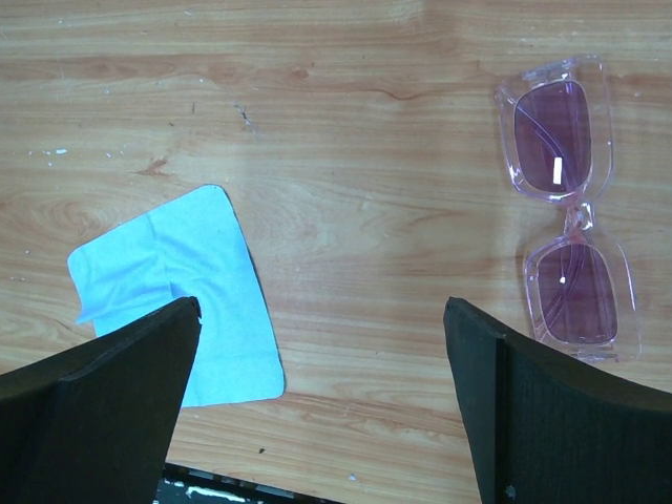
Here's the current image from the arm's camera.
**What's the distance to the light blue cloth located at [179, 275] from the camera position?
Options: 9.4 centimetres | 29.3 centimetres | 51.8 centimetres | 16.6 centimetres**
29.3 centimetres

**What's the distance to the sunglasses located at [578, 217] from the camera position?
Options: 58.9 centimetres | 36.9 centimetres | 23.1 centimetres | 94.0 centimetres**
23.1 centimetres

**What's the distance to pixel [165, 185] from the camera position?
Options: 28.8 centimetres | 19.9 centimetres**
28.8 centimetres

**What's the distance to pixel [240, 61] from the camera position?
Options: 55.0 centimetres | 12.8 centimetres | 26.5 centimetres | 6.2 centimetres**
26.5 centimetres

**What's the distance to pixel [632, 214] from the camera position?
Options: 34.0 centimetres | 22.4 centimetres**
22.4 centimetres

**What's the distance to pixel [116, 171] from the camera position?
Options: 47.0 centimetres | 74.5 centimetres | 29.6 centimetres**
29.6 centimetres

